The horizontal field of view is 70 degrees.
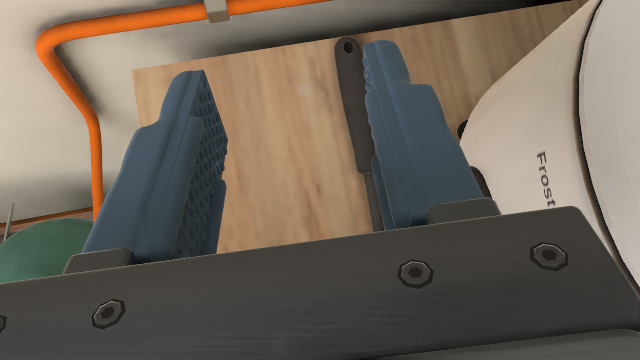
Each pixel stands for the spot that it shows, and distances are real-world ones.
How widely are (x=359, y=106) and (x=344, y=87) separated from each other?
0.070 feet

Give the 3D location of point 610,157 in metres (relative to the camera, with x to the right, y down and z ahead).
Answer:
(0.128, -0.010, 0.203)

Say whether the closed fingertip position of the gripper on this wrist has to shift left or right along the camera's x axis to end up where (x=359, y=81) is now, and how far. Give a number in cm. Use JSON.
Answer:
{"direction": "right", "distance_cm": 4.3}

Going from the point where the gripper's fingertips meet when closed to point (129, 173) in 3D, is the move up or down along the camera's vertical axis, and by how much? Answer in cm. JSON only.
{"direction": "down", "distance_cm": 2.6}

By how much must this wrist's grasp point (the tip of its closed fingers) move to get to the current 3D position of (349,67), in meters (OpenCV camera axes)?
(0.035, -0.069, 0.244)

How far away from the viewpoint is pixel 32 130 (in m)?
0.596

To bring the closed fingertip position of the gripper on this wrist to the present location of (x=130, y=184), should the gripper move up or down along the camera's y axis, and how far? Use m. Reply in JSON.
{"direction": "down", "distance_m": 0.029}

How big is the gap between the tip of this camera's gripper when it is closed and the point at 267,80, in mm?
264

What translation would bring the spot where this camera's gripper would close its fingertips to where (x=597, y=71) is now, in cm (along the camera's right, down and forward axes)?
(13.7, -2.2, 6.0)

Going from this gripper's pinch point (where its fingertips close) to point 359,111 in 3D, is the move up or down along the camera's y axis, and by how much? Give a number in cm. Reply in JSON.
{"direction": "up", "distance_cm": 3.0}

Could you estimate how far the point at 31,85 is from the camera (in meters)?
0.477

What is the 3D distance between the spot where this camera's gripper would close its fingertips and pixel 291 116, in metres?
0.252

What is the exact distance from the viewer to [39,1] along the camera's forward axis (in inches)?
13.73

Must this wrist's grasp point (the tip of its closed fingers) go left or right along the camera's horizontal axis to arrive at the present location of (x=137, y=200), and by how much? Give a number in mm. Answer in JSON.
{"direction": "left", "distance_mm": 29}

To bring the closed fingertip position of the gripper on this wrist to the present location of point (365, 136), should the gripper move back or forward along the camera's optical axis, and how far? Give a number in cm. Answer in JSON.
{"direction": "forward", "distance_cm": 23.3}

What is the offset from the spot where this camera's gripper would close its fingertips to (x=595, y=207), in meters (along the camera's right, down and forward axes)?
(0.133, 0.040, 0.056)

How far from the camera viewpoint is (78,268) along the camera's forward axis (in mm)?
84

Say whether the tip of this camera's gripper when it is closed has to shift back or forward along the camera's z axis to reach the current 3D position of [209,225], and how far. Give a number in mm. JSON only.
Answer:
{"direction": "back", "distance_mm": 28}

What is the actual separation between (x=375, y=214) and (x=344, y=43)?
0.151 metres
